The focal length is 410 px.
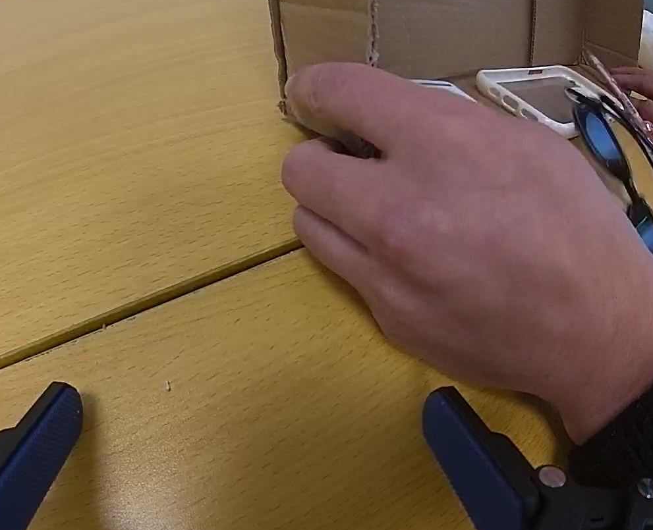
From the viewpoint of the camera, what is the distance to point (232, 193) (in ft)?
0.538

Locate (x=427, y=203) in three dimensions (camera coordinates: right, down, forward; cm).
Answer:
(2.6, -1.5, 9.9)

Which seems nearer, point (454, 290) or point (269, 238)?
point (454, 290)

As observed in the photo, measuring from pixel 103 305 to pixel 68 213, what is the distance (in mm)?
52

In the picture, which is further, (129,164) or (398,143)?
(129,164)

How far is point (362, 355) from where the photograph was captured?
133 mm

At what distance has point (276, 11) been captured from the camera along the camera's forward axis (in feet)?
0.530

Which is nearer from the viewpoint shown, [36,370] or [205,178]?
[36,370]

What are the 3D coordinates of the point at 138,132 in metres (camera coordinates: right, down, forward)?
(-0.094, -0.069, 0.181)

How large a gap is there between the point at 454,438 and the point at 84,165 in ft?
0.614

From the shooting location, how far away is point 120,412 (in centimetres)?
10.6

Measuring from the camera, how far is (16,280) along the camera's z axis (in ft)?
0.398

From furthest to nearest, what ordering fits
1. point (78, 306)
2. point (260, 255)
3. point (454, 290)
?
point (260, 255)
point (78, 306)
point (454, 290)

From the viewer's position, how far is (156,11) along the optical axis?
29.8 centimetres

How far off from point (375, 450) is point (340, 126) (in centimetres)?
10.1

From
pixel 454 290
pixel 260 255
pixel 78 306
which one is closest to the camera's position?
pixel 454 290

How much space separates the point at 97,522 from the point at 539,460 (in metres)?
0.148

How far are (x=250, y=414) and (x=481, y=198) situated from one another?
8.9 centimetres

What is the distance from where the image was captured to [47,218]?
141 millimetres

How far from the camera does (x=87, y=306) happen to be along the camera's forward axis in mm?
123

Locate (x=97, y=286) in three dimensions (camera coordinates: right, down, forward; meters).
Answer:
(-0.081, 0.008, 0.127)

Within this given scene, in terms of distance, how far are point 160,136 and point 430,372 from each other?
162 millimetres

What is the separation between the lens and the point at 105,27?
0.270m
